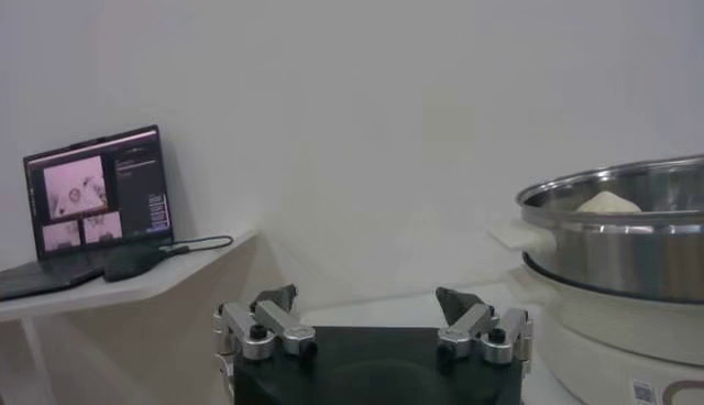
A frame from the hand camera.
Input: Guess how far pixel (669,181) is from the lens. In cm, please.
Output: Around 46.3 centimeters
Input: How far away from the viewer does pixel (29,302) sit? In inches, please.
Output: Around 20.5 inches
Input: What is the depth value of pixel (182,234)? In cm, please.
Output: Around 83.8 centimeters
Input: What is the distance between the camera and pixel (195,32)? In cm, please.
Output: Around 77.1 centimeters
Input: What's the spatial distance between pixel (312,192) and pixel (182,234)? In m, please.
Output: Around 0.334 meters
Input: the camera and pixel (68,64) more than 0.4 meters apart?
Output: Yes
